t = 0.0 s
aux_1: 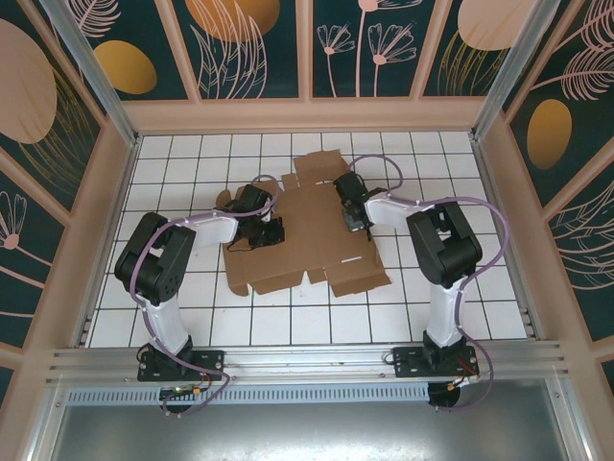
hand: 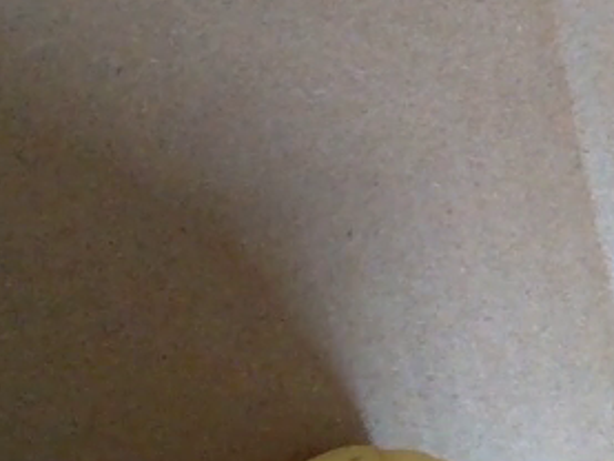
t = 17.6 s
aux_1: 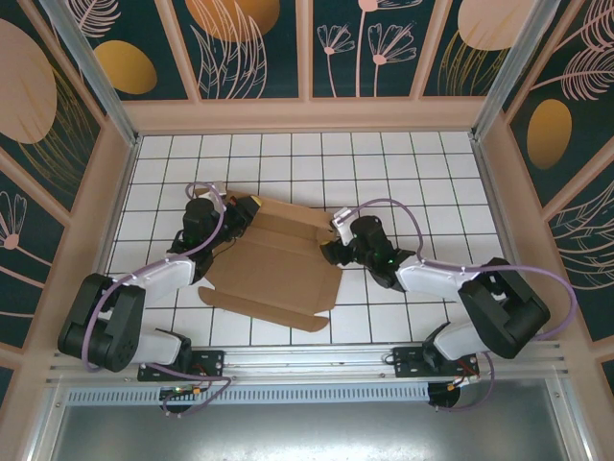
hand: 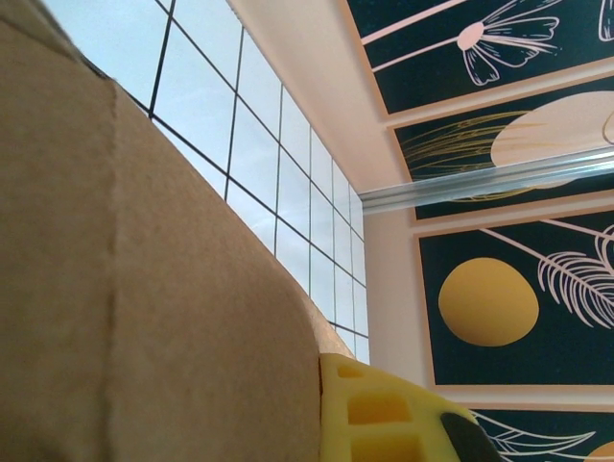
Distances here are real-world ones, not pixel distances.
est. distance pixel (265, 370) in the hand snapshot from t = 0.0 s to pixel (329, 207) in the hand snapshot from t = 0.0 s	1.8 centimeters
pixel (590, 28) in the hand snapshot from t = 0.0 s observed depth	10.0 centimeters
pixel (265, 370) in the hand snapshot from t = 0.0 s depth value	9.1 centimeters
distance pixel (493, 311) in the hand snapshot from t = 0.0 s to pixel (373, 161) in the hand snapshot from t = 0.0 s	2.4 centimeters
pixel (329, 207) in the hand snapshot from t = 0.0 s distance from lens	9.0 centimeters
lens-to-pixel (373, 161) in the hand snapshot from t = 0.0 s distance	9.1 centimeters
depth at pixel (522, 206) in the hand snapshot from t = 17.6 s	78.6 centimeters
